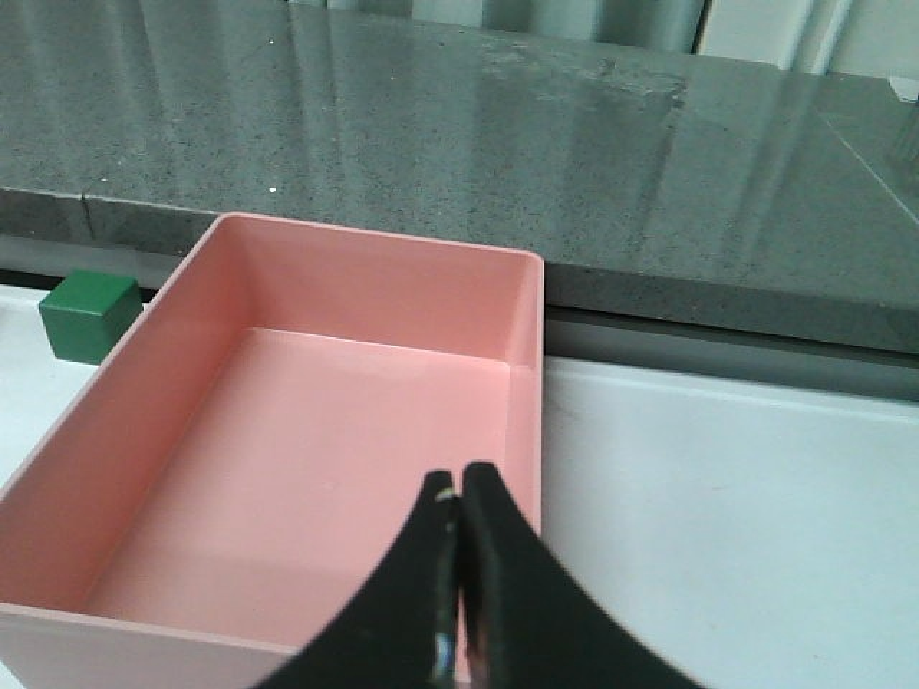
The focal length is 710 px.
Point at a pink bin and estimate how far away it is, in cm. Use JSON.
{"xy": [224, 484], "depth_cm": 44.2}
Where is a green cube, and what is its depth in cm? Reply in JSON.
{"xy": [88, 312], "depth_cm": 50.1}
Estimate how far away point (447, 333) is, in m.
0.556
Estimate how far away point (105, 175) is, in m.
0.554
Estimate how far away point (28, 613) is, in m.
0.270
